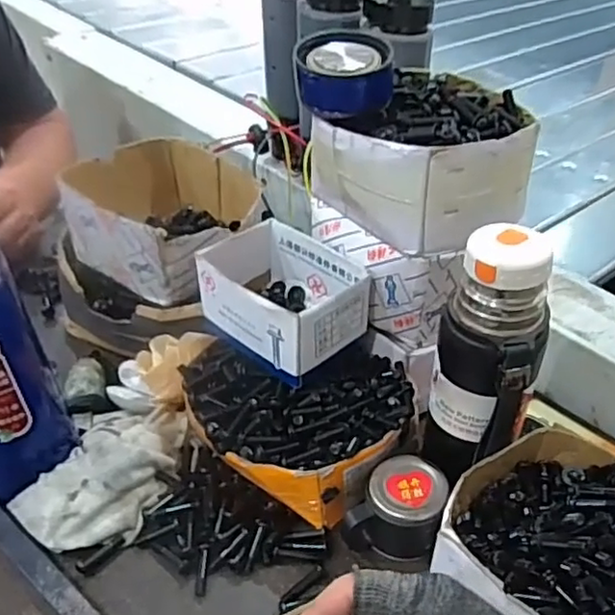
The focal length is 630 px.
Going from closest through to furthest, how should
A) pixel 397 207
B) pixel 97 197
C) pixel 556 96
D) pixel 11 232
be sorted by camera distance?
pixel 397 207 < pixel 97 197 < pixel 11 232 < pixel 556 96

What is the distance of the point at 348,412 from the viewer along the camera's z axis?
0.485m

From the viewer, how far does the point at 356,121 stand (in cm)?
48.4

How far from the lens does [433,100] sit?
0.505 meters

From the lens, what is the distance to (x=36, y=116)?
1.026 meters

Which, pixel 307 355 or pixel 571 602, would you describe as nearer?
pixel 571 602

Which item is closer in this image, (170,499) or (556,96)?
(170,499)

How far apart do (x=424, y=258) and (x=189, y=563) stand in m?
0.290

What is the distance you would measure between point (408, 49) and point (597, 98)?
0.601 metres

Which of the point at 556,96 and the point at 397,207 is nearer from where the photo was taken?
the point at 397,207

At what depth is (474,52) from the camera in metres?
1.396

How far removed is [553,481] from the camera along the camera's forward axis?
445 mm

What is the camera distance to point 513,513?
428 mm

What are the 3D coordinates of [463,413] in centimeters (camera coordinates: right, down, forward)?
(11.4, 7.7, 44.3)

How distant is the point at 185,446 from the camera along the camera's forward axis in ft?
1.801

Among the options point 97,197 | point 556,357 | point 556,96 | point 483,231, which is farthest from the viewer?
point 556,96

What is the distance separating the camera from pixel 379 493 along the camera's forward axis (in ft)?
1.466

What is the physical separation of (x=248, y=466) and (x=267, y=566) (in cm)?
7.9

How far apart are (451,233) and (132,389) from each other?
0.330 metres

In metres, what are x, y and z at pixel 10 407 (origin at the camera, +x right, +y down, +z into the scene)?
(-0.205, 0.074, 0.467)

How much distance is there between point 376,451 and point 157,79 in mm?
822

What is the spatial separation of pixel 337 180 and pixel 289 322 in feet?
0.384

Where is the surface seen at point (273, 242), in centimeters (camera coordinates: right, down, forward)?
(-2.6, -5.2, 57.6)
